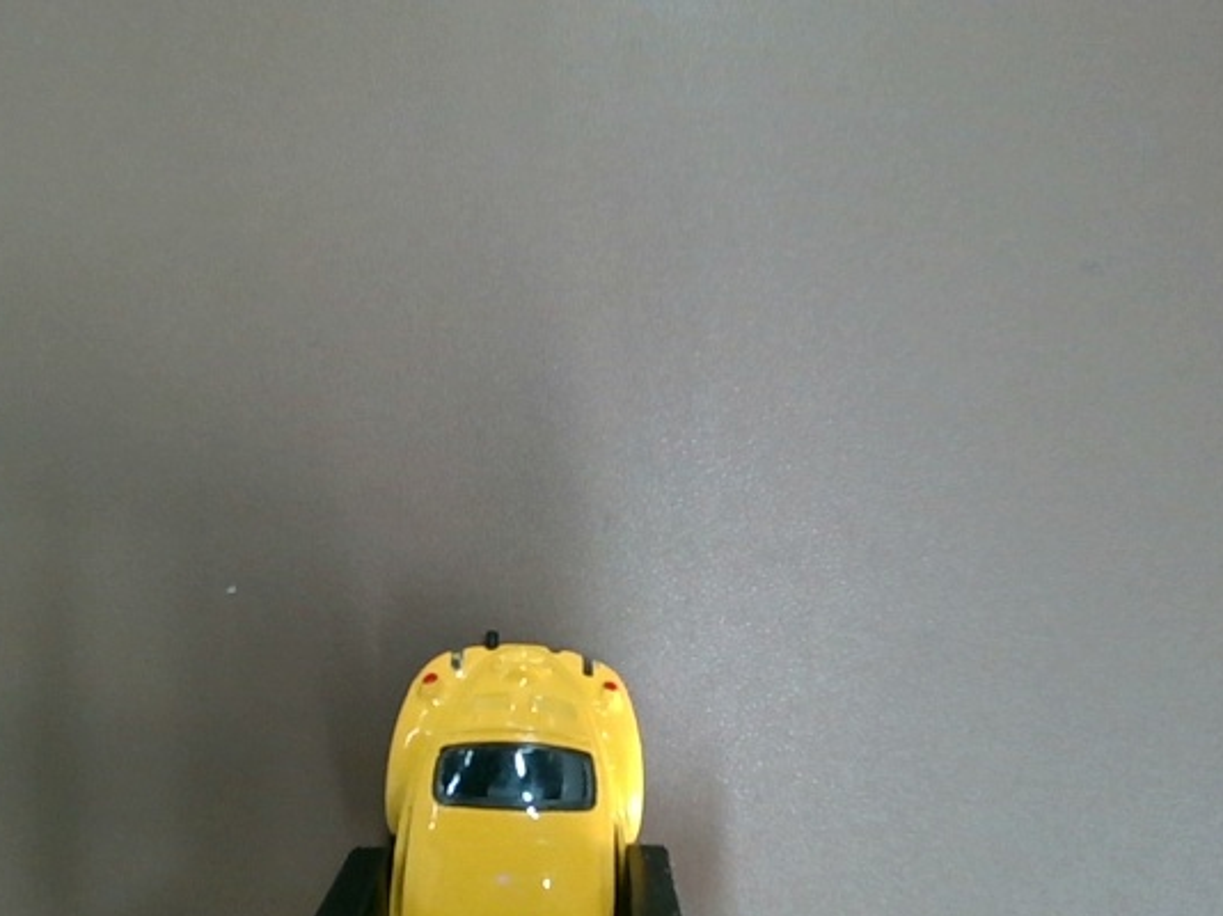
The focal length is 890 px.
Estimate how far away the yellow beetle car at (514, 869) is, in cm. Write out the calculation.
True size ≈ 3.3 cm
Edge pixels: (396, 864), (622, 875)
Size in pixels = √((622 - 396)² + (875 - 864)²) = 226 px
Depth = focal length · true size / size in pixels = 890 · 3.3 / 226 = 13.0 cm
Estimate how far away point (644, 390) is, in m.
0.18
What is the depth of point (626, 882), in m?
0.15
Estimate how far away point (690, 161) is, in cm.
17.9
